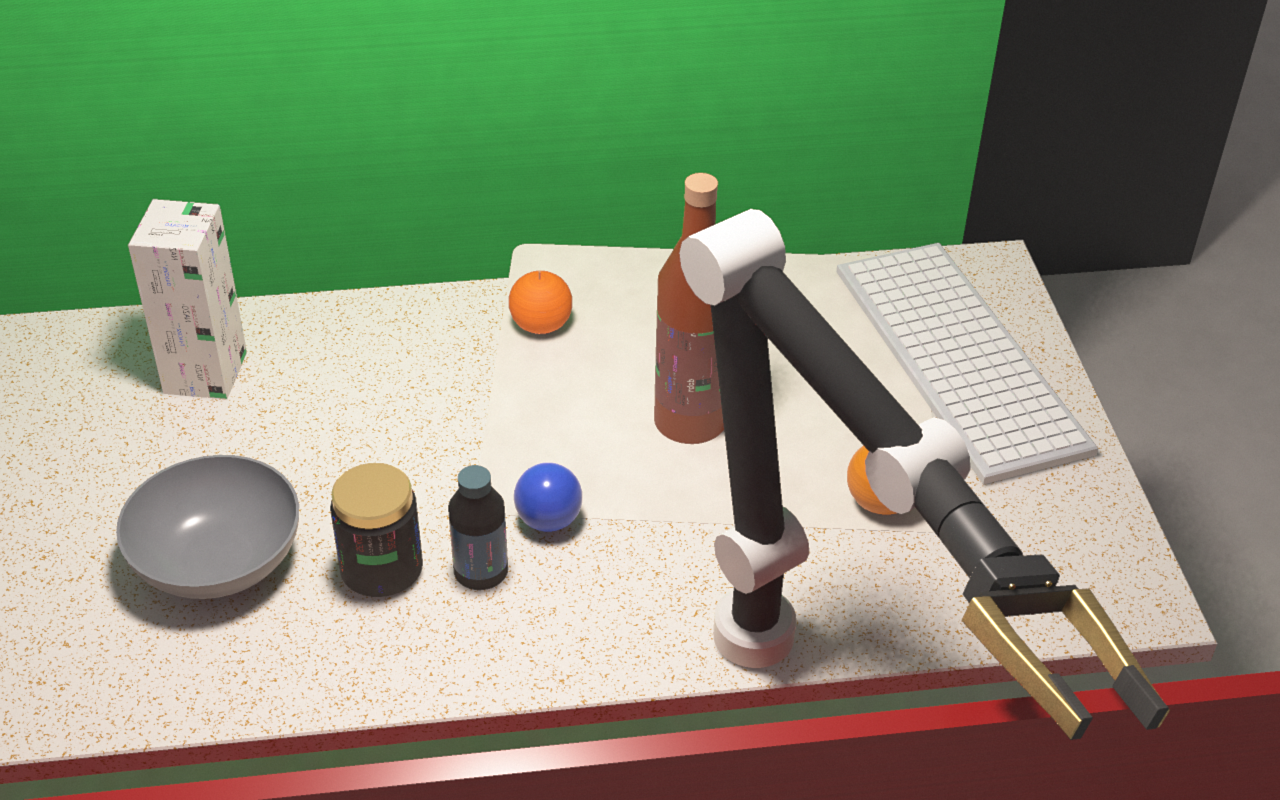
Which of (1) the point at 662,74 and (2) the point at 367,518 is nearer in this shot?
(2) the point at 367,518

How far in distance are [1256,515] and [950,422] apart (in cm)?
109.1

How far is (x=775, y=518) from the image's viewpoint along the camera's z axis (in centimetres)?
146.6

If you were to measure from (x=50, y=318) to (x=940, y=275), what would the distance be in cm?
99.1

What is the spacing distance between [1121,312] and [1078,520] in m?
1.396

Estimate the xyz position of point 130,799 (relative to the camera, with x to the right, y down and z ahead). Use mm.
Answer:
(-352, 276, 1194)

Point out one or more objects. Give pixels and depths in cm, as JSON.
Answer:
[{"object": "bottle", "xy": [478, 531], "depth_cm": 157.0}, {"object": "box", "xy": [189, 298], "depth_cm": 171.9}]

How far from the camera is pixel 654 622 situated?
1.599 m

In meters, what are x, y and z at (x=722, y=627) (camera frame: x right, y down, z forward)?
(0.074, 0.204, 1.553)

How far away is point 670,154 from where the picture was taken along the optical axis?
7.036ft

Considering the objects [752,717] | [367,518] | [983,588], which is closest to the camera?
[983,588]

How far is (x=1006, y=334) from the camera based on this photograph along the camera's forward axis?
188.3 cm

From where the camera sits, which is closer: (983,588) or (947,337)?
(983,588)

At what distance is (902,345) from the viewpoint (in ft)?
6.127

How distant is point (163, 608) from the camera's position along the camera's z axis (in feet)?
5.260

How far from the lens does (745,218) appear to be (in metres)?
1.340

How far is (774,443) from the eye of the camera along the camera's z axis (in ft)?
4.699

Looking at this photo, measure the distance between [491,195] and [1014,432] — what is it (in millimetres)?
743
